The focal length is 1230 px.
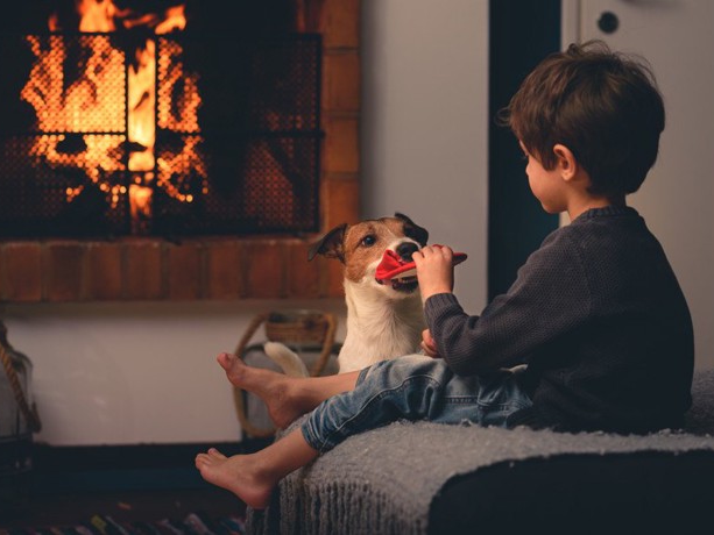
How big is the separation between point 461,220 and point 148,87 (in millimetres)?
930

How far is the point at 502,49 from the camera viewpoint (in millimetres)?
3566

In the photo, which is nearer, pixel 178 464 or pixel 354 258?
pixel 354 258

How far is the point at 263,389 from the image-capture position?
2.25 metres

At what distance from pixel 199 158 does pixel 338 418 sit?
5.03 feet

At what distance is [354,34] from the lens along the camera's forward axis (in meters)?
3.29

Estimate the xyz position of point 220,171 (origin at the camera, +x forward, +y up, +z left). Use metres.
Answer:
(3.36, 0.26, 0.37)

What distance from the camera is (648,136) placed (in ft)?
6.31

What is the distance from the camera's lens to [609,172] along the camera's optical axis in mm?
1923

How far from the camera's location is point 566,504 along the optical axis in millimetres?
1538

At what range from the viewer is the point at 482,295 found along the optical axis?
3.45m

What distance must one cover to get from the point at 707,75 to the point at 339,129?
1068 millimetres

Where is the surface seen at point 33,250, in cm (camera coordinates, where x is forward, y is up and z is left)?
(321, 4, 85)

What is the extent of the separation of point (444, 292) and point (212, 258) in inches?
54.8

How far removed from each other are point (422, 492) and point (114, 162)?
198cm

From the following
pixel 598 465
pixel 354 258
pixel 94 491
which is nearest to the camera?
pixel 598 465

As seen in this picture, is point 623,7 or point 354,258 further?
point 623,7

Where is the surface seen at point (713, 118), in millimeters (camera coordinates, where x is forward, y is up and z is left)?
(3505, 423, -1007)

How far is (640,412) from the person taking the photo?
1.85 m

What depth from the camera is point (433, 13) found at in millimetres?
3400

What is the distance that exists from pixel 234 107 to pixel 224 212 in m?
0.29

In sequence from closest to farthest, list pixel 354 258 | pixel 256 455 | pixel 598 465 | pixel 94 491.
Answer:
1. pixel 598 465
2. pixel 256 455
3. pixel 354 258
4. pixel 94 491

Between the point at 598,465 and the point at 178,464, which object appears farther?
the point at 178,464
